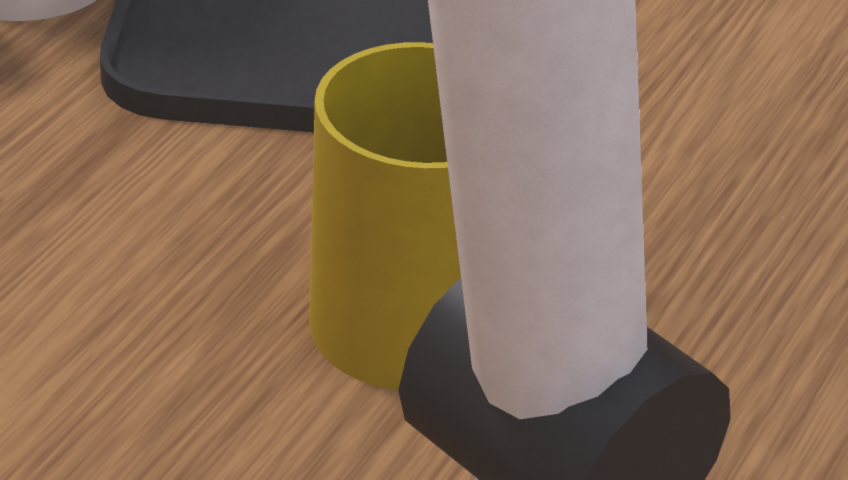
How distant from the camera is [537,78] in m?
0.503

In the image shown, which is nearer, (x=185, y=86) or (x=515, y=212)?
(x=515, y=212)

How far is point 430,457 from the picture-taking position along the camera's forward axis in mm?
807

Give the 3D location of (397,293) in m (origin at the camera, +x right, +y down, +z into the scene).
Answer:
(-0.009, 0.019, 0.805)

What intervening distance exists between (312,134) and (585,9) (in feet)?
1.535

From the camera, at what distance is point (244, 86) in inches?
38.29

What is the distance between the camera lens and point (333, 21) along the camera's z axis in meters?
1.015

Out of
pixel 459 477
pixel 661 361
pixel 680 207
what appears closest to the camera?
pixel 661 361

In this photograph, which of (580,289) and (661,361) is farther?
(661,361)

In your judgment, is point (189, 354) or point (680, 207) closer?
point (189, 354)

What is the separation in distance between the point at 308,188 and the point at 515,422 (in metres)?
0.346

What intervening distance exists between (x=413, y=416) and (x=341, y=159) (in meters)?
0.177

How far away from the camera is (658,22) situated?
1033 mm

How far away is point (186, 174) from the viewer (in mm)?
928

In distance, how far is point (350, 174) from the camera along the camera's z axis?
78.2cm

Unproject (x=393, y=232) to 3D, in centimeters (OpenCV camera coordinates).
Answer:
(-1.1, -0.3, 78.8)

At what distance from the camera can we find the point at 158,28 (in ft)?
3.292

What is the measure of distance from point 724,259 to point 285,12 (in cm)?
24.1

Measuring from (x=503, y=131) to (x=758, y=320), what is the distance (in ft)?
1.240

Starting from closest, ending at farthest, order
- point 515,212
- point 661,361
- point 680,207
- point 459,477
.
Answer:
point 515,212 → point 661,361 → point 459,477 → point 680,207

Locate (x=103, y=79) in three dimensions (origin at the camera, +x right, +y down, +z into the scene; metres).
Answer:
(-0.135, -0.068, 0.967)

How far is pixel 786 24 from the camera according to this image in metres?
1.037

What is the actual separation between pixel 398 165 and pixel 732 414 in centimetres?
16.2
